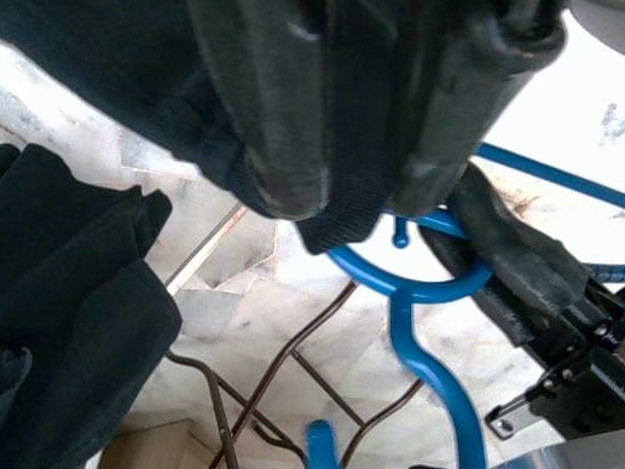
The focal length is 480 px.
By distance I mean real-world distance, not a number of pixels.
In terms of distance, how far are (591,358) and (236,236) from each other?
0.931 meters

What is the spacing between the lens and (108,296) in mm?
647

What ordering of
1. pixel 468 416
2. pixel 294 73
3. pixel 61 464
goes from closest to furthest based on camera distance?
pixel 294 73 < pixel 468 416 < pixel 61 464

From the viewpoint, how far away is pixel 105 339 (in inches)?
23.42

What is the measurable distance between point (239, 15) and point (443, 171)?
4.2cm

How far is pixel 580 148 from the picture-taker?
907mm

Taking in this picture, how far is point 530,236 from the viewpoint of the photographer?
0.177 meters

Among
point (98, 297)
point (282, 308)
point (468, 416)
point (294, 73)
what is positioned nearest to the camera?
point (294, 73)

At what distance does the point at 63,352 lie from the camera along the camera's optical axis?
1.834 feet

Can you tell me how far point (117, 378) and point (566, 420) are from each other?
1.663ft

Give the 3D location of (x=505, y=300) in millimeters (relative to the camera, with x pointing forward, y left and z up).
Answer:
(201, -81, -27)

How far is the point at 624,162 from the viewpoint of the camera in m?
0.926

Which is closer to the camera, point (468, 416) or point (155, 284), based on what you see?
point (468, 416)

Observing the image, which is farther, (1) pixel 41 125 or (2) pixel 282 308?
(2) pixel 282 308

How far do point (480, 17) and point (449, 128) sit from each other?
16 mm

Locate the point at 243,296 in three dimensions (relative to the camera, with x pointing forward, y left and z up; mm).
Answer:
(1186, 166, -149)

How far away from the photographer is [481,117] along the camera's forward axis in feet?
0.227

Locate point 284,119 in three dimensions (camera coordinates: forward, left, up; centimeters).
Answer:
(6.9, 0.4, 1.6)

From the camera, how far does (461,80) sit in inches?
2.62

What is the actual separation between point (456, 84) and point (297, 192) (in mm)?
32

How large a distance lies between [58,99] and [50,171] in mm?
207

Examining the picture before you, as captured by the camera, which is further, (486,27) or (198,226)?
(198,226)

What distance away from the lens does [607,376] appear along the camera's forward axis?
181 mm
